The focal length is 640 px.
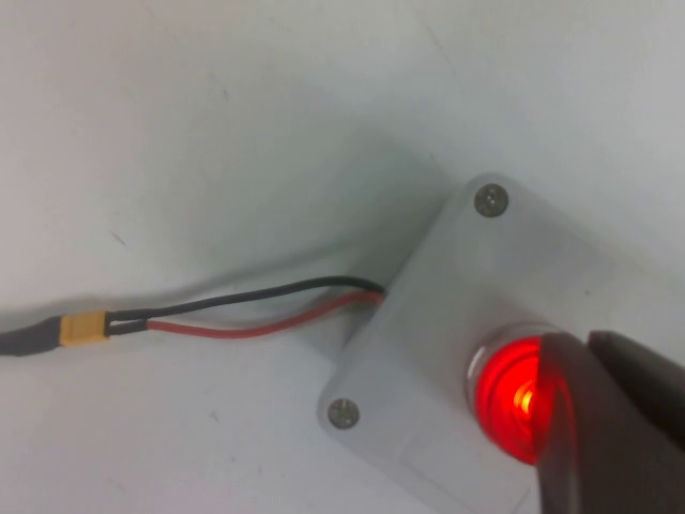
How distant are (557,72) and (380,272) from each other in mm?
85

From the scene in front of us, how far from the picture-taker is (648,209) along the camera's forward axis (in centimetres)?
20.5

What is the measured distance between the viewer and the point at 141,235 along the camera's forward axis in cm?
22.4

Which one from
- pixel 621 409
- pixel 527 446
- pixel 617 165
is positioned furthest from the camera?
pixel 617 165

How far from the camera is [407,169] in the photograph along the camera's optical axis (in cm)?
21.3

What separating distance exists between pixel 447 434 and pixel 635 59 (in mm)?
136

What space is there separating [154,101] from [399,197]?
9.0 cm

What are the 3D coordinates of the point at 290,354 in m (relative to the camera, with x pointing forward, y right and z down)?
(0.219, -0.015, 0.031)

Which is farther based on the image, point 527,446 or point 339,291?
point 339,291

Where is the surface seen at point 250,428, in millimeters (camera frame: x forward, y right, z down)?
(222, -28, 56)

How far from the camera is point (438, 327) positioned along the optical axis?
0.478 ft

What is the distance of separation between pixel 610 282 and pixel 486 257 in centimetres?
2.7

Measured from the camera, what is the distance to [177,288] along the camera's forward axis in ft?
0.732

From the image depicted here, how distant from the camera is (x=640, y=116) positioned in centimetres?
20.4

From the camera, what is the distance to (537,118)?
20.8 centimetres

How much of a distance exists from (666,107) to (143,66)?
0.559 ft

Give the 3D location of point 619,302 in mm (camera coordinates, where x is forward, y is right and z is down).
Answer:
(141, 62, 8)

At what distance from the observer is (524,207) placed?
143 millimetres

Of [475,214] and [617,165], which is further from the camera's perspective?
[617,165]

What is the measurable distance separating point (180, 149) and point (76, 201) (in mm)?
41

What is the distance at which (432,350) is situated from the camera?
5.76 inches

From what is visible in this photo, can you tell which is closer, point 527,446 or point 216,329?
point 527,446

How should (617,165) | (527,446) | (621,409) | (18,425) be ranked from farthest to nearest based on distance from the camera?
(18,425) > (617,165) > (527,446) > (621,409)
